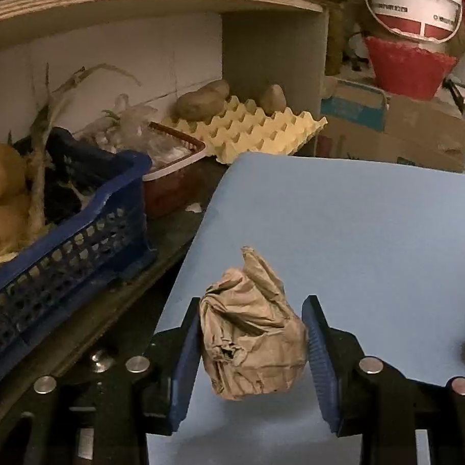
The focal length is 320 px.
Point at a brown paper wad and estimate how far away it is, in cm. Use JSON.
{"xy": [254, 349], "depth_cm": 9.7}
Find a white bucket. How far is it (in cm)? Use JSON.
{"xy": [418, 4], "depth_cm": 61.6}
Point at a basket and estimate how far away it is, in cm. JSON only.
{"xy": [81, 243], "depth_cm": 26.1}
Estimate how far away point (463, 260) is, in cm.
25.0
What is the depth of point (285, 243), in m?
0.270
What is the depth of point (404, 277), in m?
0.237
